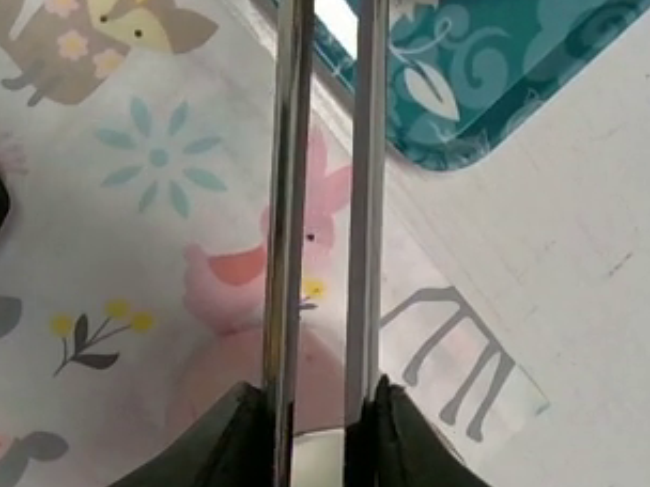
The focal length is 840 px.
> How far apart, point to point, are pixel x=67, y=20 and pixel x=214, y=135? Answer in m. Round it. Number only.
0.06
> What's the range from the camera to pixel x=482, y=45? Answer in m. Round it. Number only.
0.29
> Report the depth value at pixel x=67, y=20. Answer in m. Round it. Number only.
0.26
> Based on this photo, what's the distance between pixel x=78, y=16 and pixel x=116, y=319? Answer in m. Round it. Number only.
0.10
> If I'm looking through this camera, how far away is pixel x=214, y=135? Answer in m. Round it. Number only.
0.28
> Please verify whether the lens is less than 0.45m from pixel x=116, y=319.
yes
